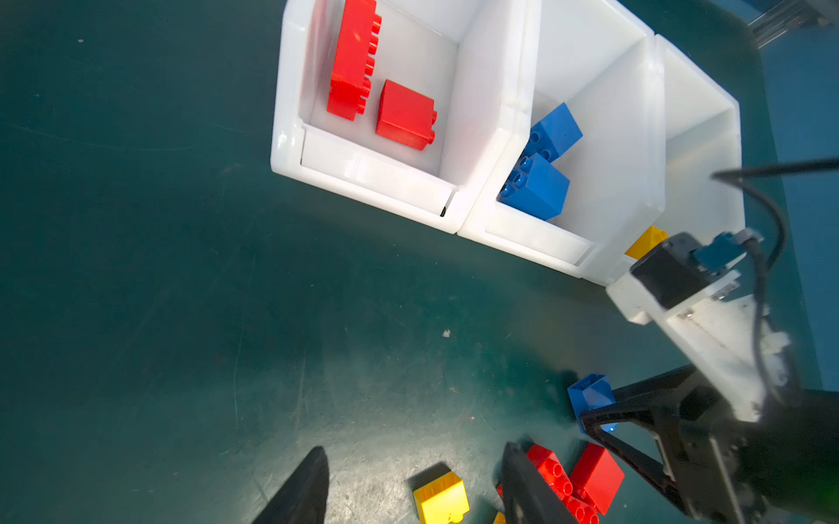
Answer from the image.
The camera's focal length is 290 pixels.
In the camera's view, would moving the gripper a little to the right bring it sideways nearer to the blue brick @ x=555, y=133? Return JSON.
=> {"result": "yes"}
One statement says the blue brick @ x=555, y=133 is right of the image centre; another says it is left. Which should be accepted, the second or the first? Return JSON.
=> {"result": "the first"}
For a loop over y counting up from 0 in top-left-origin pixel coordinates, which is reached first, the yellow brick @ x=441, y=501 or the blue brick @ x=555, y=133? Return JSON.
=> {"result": "the blue brick"}
